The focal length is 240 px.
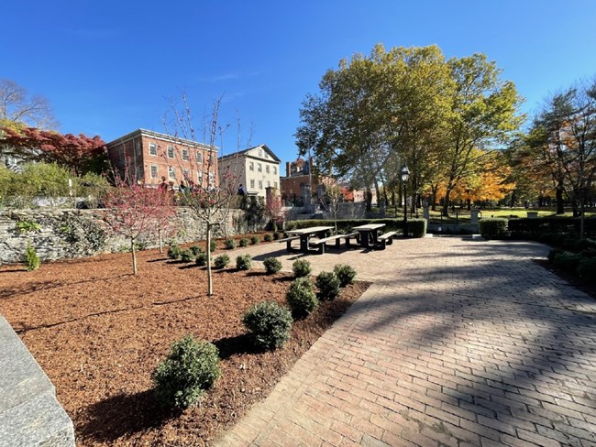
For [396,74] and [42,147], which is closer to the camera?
[396,74]

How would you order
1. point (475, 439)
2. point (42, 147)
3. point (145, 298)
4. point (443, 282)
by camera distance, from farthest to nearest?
point (42, 147) > point (443, 282) > point (145, 298) > point (475, 439)

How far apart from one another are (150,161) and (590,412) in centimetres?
3335

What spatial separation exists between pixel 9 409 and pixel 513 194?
205 ft

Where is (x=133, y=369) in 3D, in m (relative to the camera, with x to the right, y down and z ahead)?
(-1.88, 1.67, 2.71)

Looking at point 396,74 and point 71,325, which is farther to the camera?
point 396,74

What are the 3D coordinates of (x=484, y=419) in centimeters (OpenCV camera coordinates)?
(162, 171, 206)

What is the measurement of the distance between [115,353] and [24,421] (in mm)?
1696

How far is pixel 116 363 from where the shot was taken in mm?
2832

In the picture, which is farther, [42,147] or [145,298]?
[42,147]

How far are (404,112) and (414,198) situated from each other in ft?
23.9

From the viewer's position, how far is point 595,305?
13.9 feet

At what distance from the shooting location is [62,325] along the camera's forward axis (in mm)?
3758

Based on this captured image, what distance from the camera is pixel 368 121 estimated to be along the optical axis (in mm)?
19000

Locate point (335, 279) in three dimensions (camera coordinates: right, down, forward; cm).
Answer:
(76, 116, 488)

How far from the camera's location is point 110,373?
8.69 ft

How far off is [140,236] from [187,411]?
1188cm

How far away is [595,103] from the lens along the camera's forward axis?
10.5 metres

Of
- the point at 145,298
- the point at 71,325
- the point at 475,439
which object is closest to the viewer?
the point at 475,439

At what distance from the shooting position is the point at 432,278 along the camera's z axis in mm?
6191

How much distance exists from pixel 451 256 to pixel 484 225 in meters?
6.76

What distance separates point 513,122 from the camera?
824 inches

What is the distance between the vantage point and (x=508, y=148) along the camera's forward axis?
19.6 metres
